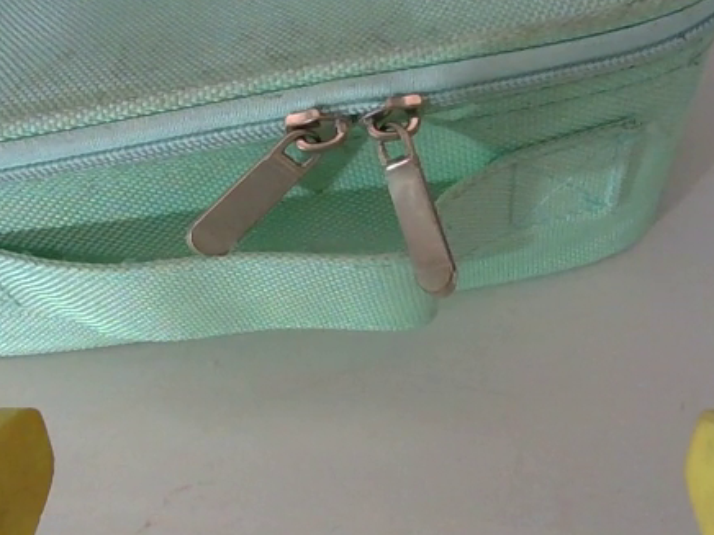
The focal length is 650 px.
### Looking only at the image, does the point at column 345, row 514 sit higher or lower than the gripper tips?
lower

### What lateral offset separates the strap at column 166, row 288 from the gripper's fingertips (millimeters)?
left: 45 mm

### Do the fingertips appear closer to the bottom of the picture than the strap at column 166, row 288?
yes

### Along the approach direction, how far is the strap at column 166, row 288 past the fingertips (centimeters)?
roughly 5.1 cm

